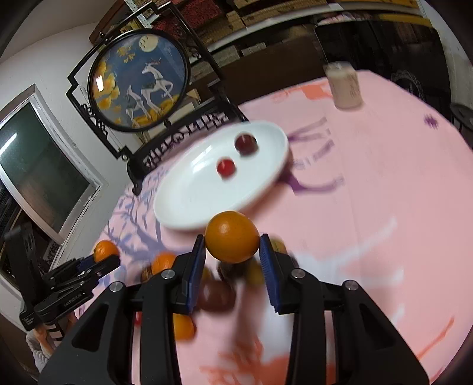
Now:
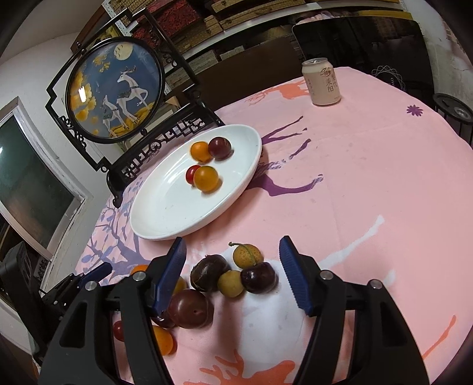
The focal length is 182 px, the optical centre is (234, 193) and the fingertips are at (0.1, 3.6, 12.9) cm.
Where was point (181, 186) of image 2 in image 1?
[206, 178]
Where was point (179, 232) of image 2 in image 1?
[204, 223]
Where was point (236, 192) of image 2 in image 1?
[261, 187]
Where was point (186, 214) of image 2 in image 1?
[210, 205]
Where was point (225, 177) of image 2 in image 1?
[250, 172]
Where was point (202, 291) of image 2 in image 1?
[227, 279]
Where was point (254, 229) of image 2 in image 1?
[278, 222]
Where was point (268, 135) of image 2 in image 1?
[291, 134]
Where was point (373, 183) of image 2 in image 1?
[389, 187]
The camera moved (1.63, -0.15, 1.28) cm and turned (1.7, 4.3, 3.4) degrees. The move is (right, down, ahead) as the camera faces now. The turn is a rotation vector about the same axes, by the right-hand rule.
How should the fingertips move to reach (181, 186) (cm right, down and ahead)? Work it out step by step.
Same point in image 1: (206, 178)
Lens distortion: too large to triangulate
Estimated depth ≈ 32.0 cm
Right of the camera ≈ -9.5 cm
Down from the camera ≈ -1.2 cm
Offset = (right, down, depth) − fingertips = (-9.5, -1.2, 32.0) − (0.1, 3.6, 12.9) = (-9.6, -4.8, 19.1) cm
Would the fingertips close on that exact spot? no
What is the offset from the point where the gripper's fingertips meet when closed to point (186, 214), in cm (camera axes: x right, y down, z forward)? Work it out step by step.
Same point in image 1: (210, 205)
Lens distortion: too large to triangulate
Estimated depth ≈ 25.8 cm
Right of the camera ≈ -7.0 cm
Down from the camera ≈ 3.1 cm
Offset = (right, down, depth) − fingertips = (-7.0, 3.1, 25.8) − (0.1, 3.6, 12.9) = (-7.1, -0.5, 12.9) cm
Would the fingertips close on that exact spot? no
